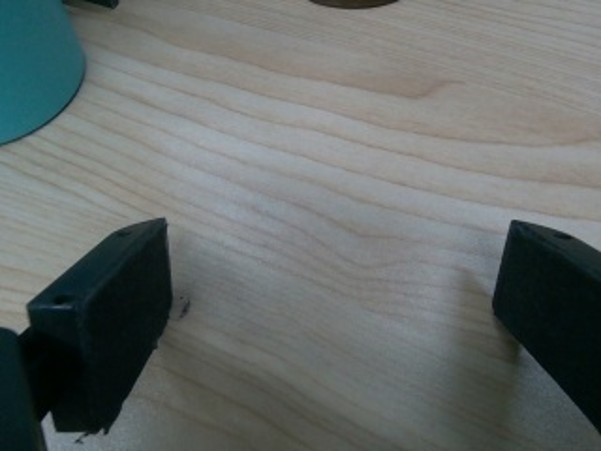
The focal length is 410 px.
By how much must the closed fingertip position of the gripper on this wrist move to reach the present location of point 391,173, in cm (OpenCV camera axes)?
(2.0, -2.2, 0.8)

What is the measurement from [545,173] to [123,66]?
0.464 feet

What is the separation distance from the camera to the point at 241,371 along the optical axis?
9.5 centimetres

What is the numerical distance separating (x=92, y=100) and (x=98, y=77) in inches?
0.41

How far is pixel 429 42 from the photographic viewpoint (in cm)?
14.6

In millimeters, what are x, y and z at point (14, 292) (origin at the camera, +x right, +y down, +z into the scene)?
(-74, 17, 103)

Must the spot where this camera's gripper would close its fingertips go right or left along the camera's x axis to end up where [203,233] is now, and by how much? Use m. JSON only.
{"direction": "left", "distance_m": 0.033}

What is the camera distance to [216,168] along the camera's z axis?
121mm

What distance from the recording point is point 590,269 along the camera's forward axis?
2.62 inches

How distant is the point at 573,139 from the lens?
0.416 ft

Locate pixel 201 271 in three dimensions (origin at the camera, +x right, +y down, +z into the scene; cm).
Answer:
(-2.6, 1.2, 10.6)

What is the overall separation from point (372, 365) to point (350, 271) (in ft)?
0.08

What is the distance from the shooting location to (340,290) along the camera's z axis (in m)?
0.10

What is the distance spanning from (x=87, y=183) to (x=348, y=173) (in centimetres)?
7.7

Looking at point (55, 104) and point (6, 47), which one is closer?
point (6, 47)

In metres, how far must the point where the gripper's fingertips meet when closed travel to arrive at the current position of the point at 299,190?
0.02

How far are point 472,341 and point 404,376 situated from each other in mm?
19

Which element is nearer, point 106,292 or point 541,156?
point 106,292

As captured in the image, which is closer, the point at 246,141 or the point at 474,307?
the point at 474,307

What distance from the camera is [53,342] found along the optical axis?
0.06m

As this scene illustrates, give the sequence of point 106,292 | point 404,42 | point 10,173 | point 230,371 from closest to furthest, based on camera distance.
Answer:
point 106,292 < point 230,371 < point 10,173 < point 404,42

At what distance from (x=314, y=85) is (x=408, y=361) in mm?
91

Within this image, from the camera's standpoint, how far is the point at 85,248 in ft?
0.36

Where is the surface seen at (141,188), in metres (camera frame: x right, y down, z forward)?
(-0.046, -0.011, 0.118)

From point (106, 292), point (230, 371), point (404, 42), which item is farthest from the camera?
point (404, 42)

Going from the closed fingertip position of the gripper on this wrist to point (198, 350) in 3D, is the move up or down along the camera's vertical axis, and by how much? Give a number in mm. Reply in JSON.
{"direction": "down", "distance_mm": 23}

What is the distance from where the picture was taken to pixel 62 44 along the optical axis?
124 mm
